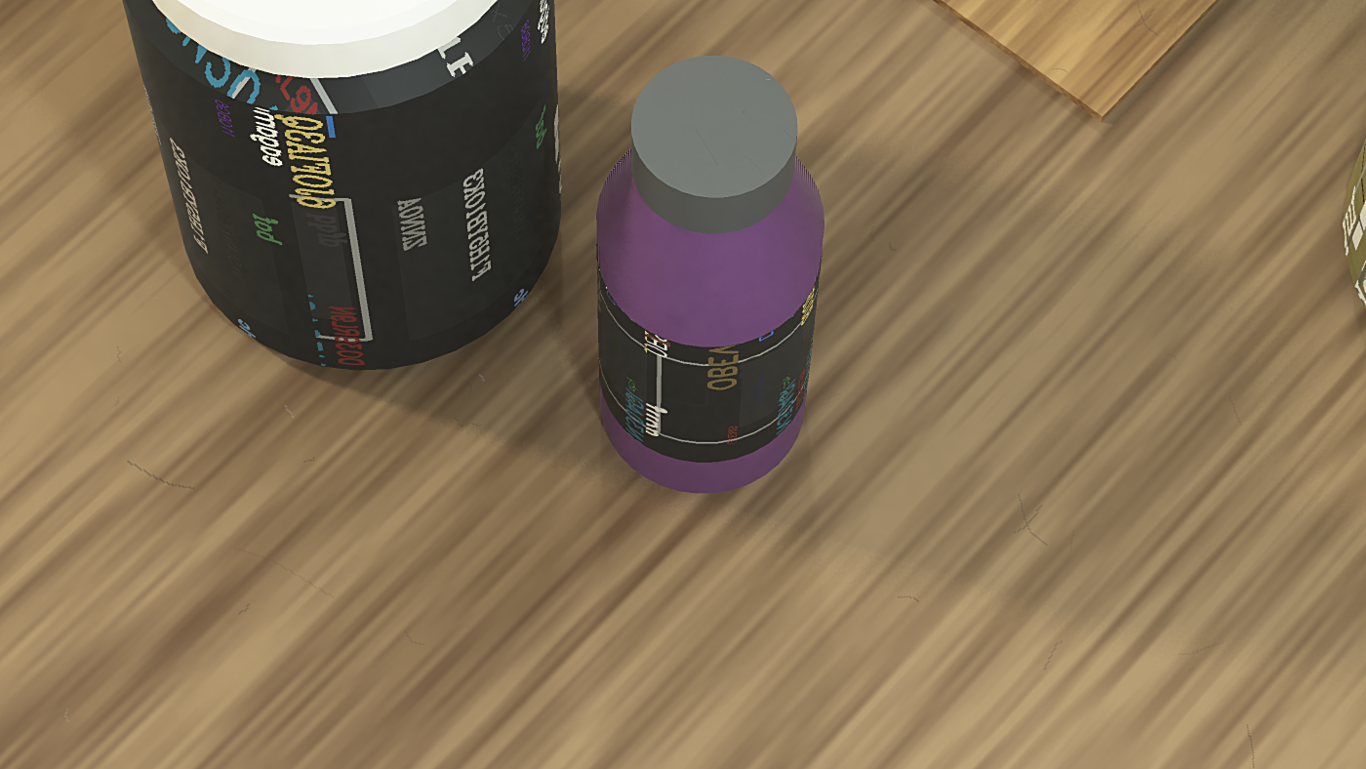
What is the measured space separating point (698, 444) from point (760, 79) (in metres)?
0.093

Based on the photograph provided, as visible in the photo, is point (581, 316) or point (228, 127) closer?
point (228, 127)

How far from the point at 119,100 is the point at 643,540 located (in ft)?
0.514

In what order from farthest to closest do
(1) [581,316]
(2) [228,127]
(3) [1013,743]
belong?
(1) [581,316]
(3) [1013,743]
(2) [228,127]

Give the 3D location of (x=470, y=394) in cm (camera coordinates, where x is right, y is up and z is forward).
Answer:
(-4.5, -0.2, 67.5)

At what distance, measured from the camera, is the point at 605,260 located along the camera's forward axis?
60.4 centimetres

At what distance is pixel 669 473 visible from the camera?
65.9 cm

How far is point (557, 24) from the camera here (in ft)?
2.353

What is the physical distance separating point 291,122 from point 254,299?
3.10 inches

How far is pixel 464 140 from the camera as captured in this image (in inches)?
23.79

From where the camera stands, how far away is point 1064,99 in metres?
0.710

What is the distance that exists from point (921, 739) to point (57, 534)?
0.182 metres

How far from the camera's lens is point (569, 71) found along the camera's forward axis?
71.2cm

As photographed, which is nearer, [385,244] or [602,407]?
[385,244]

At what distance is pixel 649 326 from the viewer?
1.990 feet

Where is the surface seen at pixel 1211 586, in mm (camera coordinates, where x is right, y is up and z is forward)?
(108, -41, 657)

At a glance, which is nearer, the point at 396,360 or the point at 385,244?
the point at 385,244

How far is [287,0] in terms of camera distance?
0.568m

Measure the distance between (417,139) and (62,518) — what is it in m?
0.126

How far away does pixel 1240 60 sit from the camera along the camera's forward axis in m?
0.716

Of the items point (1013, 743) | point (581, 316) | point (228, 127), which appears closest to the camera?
point (228, 127)

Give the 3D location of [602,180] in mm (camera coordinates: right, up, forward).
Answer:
(-18, 45, 699)

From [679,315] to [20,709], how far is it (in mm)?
159
